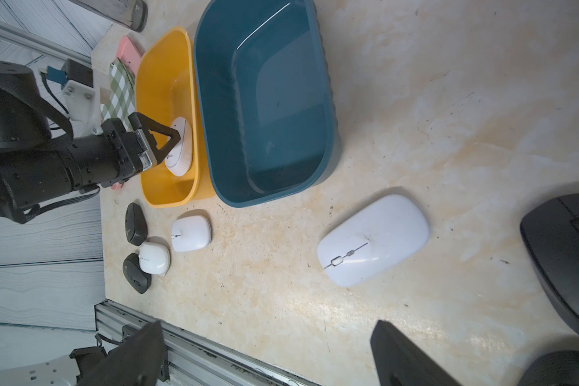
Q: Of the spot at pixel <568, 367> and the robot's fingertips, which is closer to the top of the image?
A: the robot's fingertips
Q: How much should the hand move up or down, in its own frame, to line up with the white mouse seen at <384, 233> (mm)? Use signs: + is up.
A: -34
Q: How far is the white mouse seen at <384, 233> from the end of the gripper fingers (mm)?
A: 160
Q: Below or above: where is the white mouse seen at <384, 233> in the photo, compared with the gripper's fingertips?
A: above
